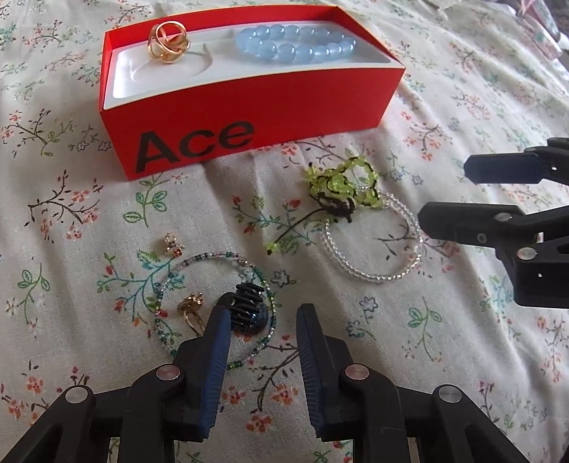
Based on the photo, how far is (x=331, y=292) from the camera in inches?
5.89

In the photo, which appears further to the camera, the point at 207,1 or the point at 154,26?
the point at 207,1

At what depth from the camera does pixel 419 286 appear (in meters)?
0.156

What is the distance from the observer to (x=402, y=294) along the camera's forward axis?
0.153 m

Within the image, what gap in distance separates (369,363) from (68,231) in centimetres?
17.5

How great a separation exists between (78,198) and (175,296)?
0.087m

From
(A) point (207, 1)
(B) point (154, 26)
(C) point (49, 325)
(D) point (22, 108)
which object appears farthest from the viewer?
(A) point (207, 1)

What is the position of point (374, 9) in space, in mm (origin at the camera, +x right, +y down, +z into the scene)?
(142, -336, 361)

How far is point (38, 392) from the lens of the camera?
10.0 cm

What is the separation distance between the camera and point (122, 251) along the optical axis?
0.474 feet

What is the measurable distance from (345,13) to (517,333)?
26.6 centimetres

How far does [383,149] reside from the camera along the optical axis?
0.675ft

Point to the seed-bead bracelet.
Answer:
(220, 260)

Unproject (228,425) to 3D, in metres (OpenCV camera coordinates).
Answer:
(-0.024, 0.087, 0.116)

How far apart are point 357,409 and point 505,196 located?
238 millimetres

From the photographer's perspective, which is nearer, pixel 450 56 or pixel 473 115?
pixel 473 115

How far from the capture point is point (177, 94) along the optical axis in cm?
12.6

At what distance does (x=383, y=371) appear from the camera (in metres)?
0.131
